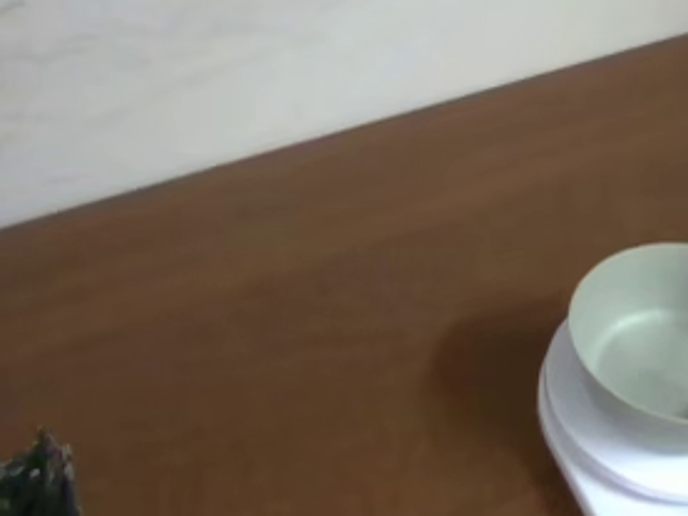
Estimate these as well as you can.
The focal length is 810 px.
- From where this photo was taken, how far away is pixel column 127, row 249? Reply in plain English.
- Around 63.3 centimeters.
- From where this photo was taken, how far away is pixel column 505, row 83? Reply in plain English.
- Around 73.0 centimeters.
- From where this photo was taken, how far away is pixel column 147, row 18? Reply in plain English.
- Around 60.3 centimeters.
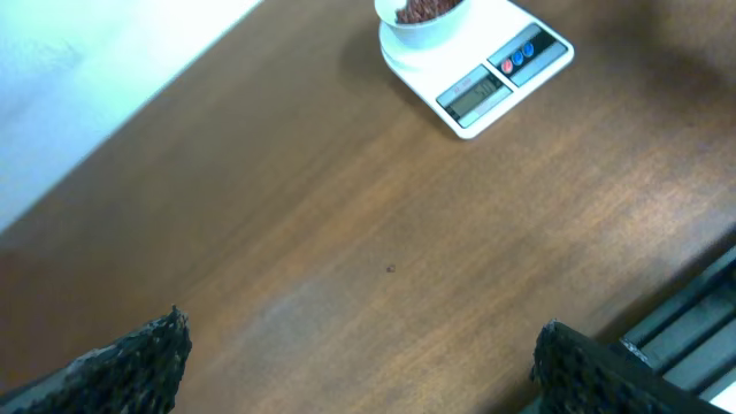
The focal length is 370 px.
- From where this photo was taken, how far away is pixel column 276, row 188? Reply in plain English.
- Around 49.0 centimeters.
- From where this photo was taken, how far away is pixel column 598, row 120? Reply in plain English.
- Around 37.4 centimeters.
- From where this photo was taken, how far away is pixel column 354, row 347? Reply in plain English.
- Around 37.4 centimeters.
